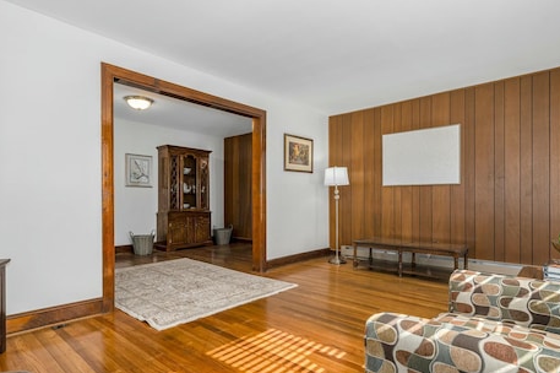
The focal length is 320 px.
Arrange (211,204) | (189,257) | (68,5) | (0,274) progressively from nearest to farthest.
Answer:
(0,274) < (68,5) < (189,257) < (211,204)

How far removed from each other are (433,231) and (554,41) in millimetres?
2470

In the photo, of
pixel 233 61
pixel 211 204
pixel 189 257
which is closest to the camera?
pixel 233 61

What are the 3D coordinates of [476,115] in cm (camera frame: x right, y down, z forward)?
(253, -90, 417)

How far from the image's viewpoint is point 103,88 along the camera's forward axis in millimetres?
2867

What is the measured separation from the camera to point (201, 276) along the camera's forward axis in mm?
4033

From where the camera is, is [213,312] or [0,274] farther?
[213,312]

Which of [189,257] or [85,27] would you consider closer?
[85,27]

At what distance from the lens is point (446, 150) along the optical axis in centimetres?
438

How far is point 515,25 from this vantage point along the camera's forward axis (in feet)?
8.92

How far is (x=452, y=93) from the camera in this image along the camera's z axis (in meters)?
4.38

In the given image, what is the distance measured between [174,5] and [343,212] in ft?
13.1

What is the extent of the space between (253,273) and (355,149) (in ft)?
8.60

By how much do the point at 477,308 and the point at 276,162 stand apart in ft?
11.1

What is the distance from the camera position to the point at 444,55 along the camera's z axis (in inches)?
131

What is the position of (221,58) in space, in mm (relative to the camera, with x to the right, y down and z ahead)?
(-613, -1326, 3415)

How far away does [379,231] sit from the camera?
5.03 meters

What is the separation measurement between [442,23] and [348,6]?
862 millimetres

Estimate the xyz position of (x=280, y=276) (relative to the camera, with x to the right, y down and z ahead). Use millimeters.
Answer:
(0, 1177, 4124)

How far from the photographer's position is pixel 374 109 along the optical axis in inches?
203

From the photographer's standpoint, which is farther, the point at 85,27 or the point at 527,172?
the point at 527,172

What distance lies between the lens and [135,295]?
10.7ft

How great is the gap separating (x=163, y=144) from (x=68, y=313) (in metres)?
4.63
